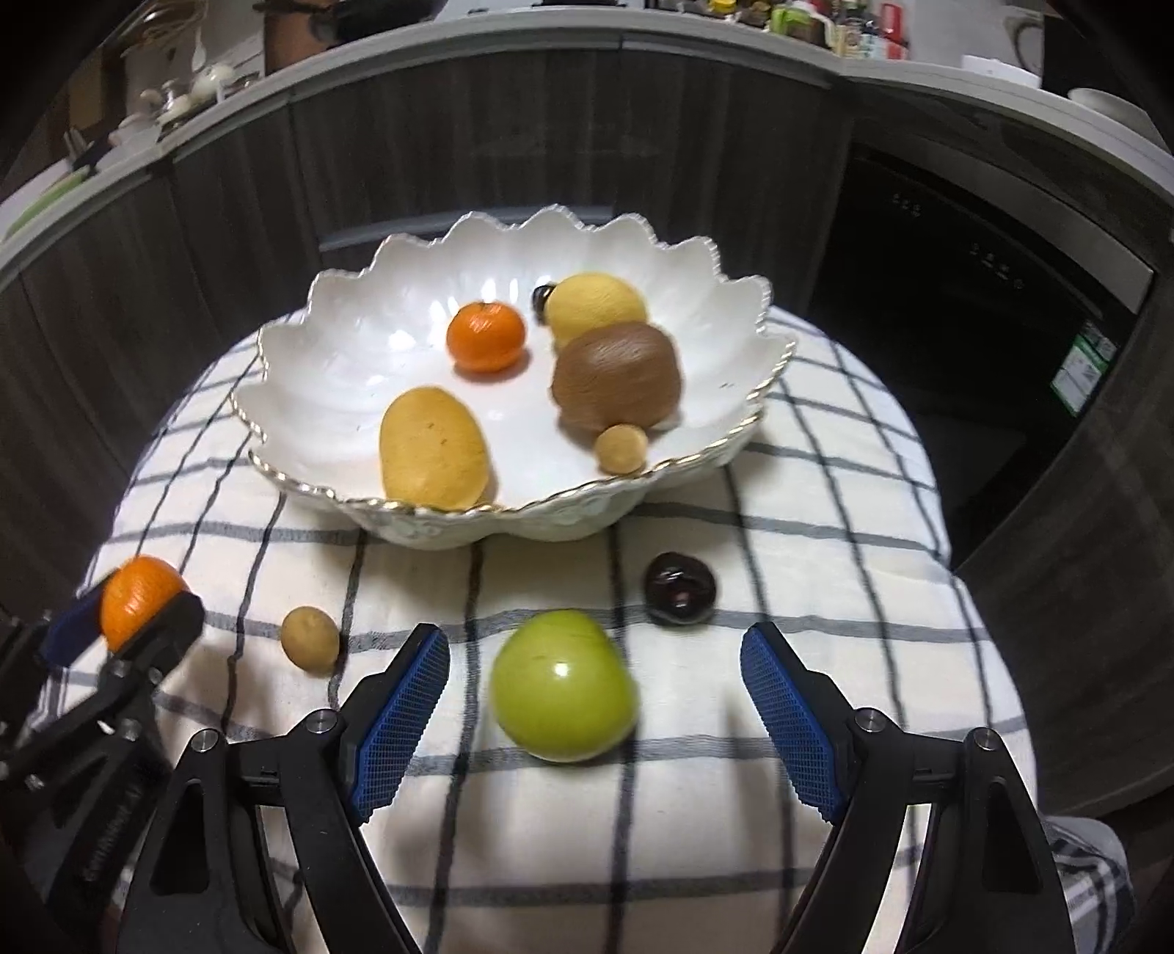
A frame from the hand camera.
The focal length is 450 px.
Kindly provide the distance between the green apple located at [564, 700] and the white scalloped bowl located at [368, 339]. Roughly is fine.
The distance is about 26 cm.
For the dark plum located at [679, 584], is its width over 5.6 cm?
nope
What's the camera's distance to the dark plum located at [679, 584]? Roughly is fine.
Its depth is about 16 cm.
